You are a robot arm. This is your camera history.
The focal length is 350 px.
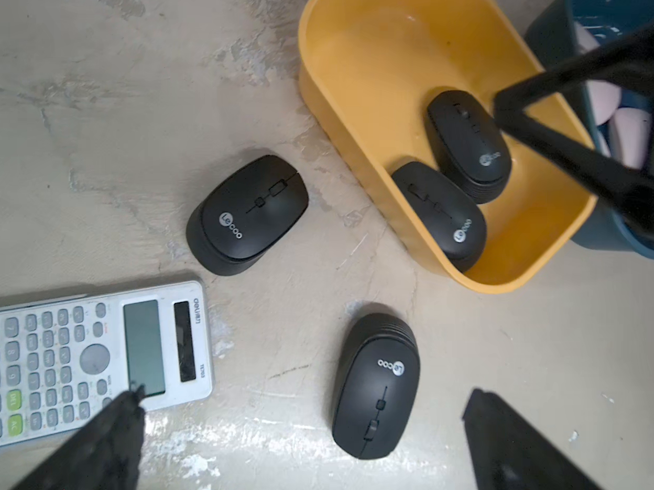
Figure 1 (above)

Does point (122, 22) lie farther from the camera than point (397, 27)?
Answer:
no
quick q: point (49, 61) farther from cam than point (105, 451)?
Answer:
yes
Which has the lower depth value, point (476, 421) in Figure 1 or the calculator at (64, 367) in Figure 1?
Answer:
point (476, 421) in Figure 1
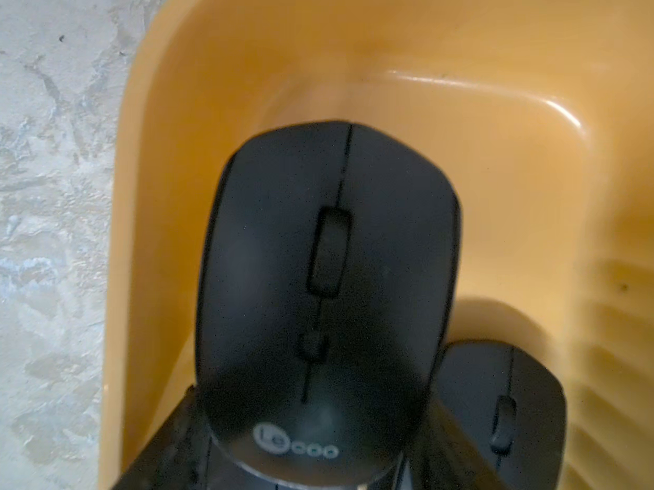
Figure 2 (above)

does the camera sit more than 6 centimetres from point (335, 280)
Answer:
yes
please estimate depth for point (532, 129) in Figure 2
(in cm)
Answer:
12.5
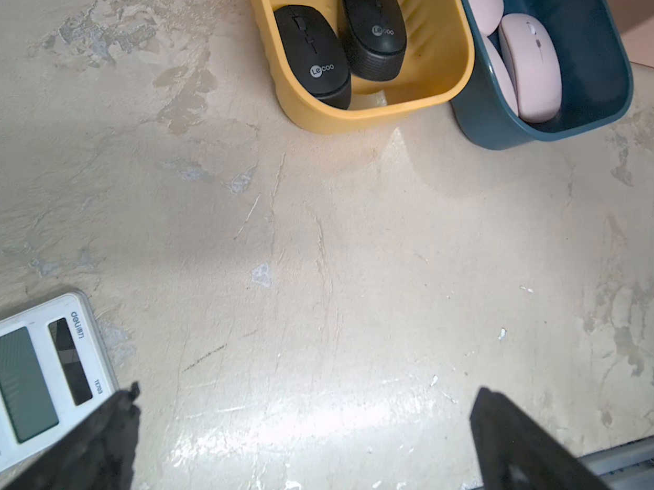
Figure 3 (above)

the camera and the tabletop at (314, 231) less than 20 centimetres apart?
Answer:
no
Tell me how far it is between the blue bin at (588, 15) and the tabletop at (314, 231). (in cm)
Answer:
33.4
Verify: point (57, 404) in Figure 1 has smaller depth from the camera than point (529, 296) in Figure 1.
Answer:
yes
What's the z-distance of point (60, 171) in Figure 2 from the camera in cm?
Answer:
13.5
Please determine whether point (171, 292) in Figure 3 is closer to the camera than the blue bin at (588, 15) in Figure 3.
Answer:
yes
